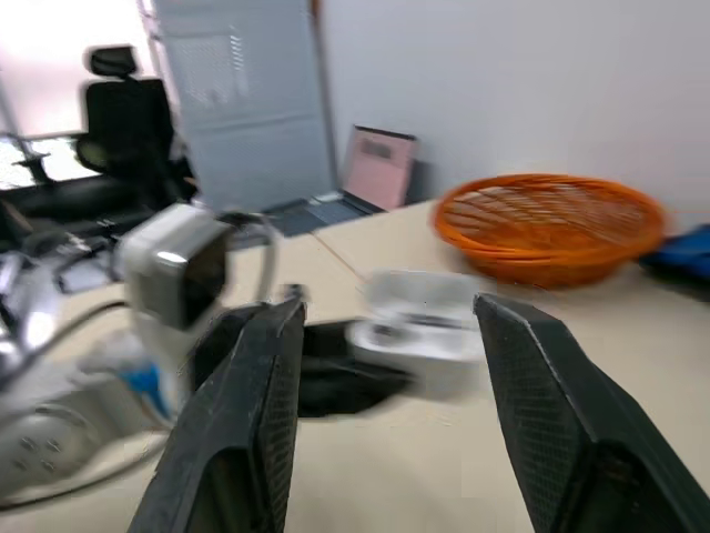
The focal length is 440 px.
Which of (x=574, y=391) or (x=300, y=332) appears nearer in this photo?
(x=574, y=391)

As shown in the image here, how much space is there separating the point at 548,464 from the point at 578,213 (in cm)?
65.1

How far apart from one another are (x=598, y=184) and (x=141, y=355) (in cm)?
62.3

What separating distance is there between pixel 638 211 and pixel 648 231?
5.3cm

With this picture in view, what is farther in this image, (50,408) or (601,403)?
(50,408)

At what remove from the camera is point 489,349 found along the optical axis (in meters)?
0.095

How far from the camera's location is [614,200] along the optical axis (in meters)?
0.596

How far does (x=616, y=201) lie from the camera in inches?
23.30

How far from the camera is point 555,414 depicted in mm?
66

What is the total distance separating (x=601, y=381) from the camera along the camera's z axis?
6.5 cm

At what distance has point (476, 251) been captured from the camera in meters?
0.516

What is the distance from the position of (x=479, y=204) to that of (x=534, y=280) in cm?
20.5

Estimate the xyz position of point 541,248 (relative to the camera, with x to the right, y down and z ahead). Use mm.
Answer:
(262, -27, 612)

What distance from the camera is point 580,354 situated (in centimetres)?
6.9

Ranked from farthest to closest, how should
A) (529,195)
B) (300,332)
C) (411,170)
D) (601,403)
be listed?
(411,170)
(529,195)
(300,332)
(601,403)

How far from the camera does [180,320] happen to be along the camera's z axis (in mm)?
208

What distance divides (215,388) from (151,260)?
0.151 metres

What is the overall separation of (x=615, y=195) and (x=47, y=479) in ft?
2.236

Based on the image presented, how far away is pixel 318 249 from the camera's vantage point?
0.703 meters

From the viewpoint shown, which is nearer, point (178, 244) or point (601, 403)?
point (601, 403)

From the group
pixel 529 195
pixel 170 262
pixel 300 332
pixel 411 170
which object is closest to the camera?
pixel 300 332

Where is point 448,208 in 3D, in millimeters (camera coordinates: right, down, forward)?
(139, -91, 661)

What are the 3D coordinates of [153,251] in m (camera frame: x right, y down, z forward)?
(-0.094, -0.007, 0.199)
